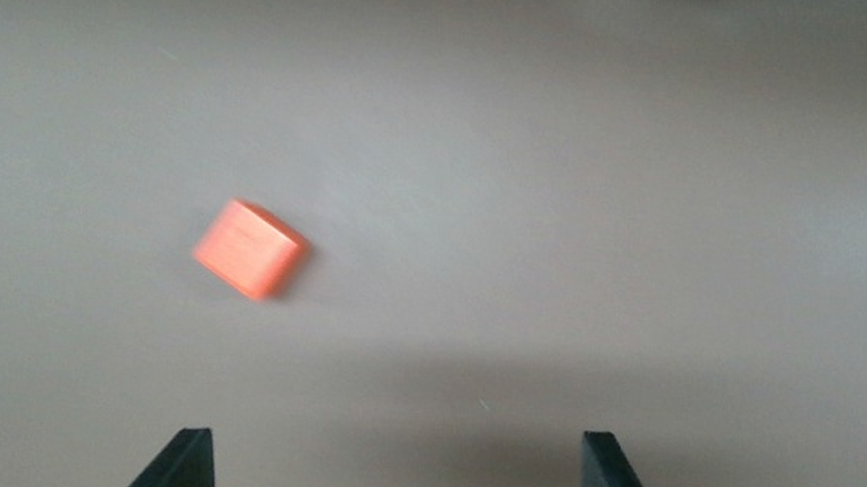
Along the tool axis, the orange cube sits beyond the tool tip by 260mm.
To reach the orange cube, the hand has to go left.
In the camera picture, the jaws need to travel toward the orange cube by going up.
